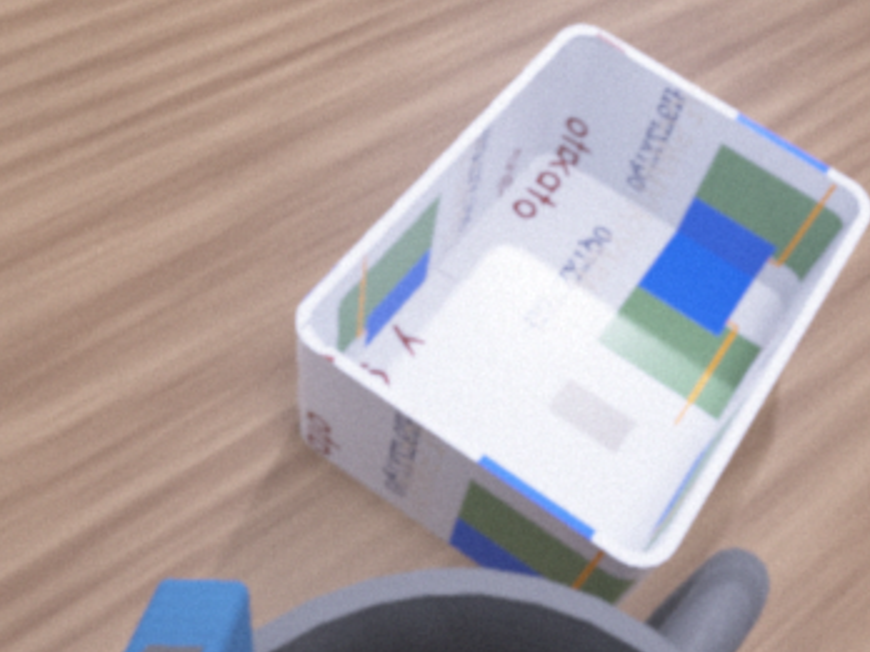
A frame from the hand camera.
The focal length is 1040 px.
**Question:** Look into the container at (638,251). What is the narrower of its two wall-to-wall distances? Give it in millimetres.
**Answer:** 83

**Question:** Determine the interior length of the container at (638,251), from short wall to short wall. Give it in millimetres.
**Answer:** 111

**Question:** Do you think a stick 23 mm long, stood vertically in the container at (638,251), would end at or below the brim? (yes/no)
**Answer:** Yes

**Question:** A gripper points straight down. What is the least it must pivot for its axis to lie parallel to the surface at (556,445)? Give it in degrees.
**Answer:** 90

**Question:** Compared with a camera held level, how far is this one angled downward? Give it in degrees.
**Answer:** 60

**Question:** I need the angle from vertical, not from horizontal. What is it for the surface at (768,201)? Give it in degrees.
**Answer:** 0

